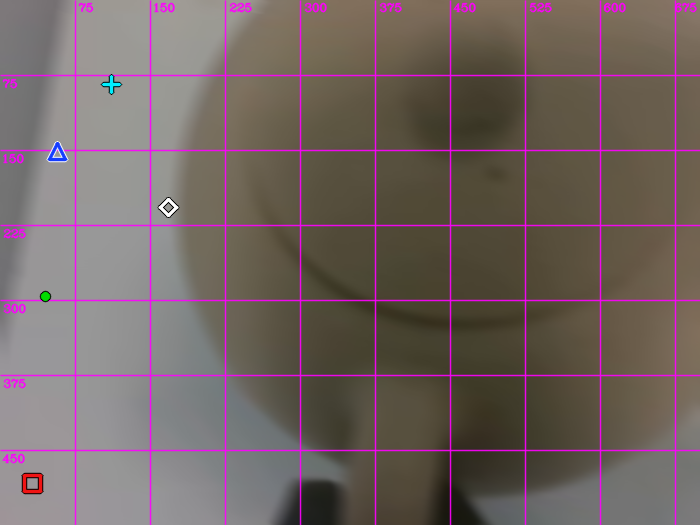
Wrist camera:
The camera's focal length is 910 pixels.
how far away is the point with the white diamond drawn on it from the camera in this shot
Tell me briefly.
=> The depth is 254 millimeters.
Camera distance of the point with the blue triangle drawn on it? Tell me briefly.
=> I'd say 281 millimeters.
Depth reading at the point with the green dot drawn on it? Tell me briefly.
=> Around 276 millimeters.
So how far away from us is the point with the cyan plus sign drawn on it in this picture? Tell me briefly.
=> The depth is 272 millimeters.
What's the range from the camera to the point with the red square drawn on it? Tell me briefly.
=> Depth: 270 millimeters.
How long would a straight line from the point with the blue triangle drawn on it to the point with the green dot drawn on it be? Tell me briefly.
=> 45 millimeters
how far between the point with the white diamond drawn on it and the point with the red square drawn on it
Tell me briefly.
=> Roughly 93 millimeters.
